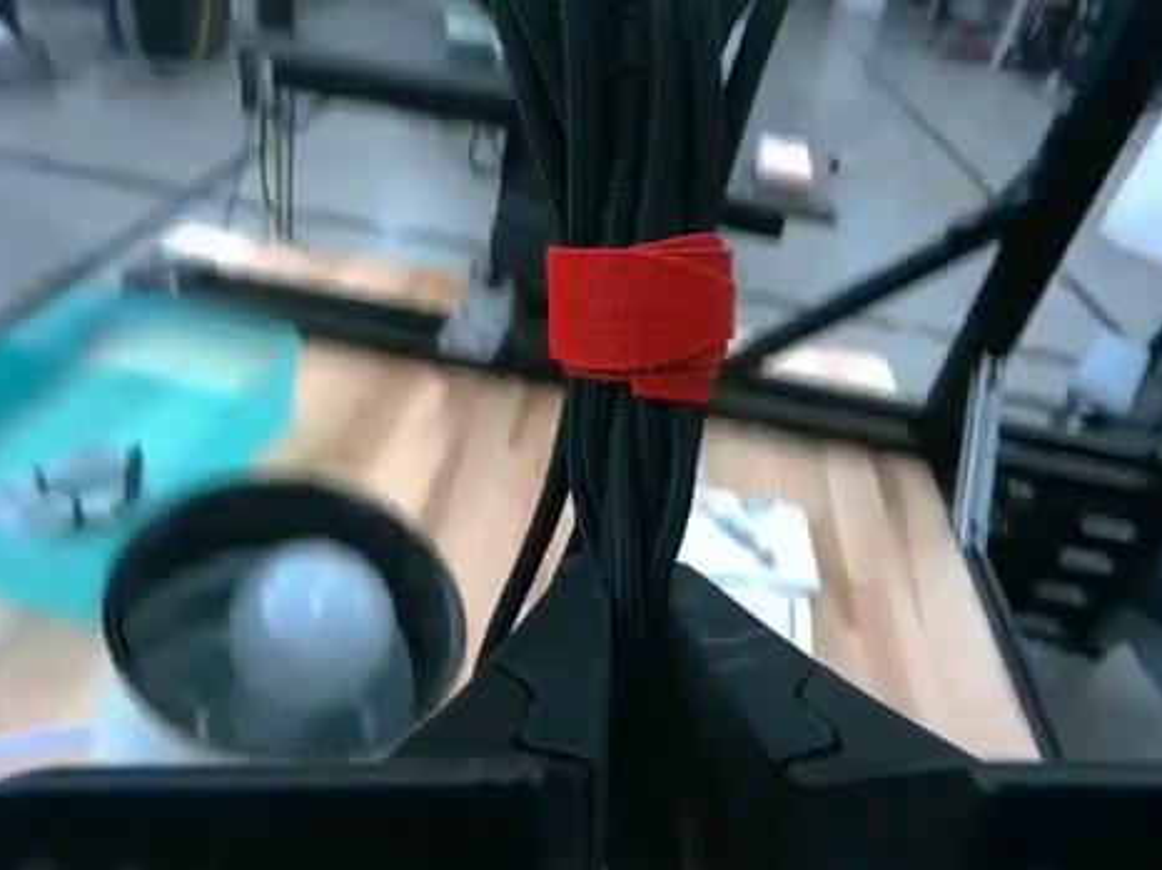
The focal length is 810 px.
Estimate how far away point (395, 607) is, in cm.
29.0
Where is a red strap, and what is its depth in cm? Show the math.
Location: (639, 315)
Edge pixels: (547, 320), (734, 320)
Size in the image = 734 − 547 = 187 px
True size ≈ 2.1 cm
Depth = focal length × true size ÷ size in the image = 810 × 2.1 ÷ 187 = 9.1 cm
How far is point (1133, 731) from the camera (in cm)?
148.8
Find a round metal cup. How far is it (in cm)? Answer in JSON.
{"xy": [273, 621], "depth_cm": 25.9}
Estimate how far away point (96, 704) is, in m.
0.416
